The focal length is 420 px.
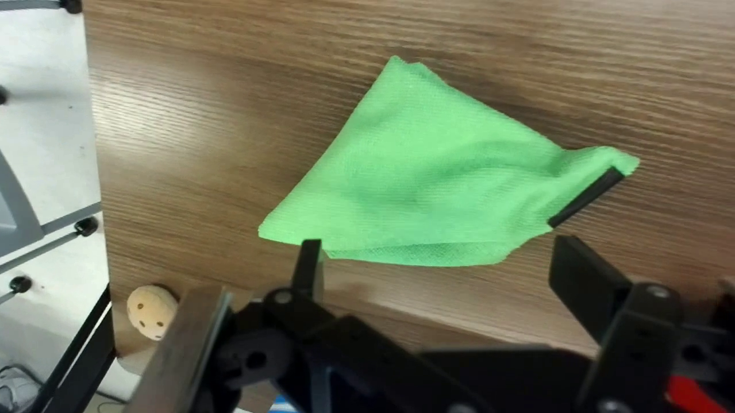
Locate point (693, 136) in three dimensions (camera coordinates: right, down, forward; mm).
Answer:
(191, -41, 248)

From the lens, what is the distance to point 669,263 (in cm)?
27.3

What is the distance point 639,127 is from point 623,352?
216 millimetres

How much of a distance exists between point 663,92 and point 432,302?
0.205 metres

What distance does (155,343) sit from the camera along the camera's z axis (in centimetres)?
42.1

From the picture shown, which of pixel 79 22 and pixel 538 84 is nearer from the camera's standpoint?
pixel 538 84

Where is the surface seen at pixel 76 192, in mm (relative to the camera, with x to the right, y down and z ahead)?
(-963, -46, 1396)

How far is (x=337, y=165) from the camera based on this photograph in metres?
0.282

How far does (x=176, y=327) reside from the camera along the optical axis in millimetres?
100

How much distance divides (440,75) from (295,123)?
4.29 inches

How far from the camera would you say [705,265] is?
26.8 centimetres

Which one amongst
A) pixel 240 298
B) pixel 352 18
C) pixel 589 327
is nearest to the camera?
pixel 589 327

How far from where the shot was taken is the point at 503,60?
0.261 meters

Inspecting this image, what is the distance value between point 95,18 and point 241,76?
0.128 meters

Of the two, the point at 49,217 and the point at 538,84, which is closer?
the point at 538,84

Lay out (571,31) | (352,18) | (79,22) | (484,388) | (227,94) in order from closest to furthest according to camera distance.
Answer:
(484,388)
(571,31)
(352,18)
(227,94)
(79,22)

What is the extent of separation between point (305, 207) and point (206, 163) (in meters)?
0.102

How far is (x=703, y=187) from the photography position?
0.837 ft

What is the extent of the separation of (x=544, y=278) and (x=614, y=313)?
0.185 meters

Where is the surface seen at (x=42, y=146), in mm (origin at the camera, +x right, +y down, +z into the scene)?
(-1052, -194, 1367)

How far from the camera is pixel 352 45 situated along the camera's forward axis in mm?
282

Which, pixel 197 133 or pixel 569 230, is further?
pixel 197 133

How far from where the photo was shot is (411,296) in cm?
33.3
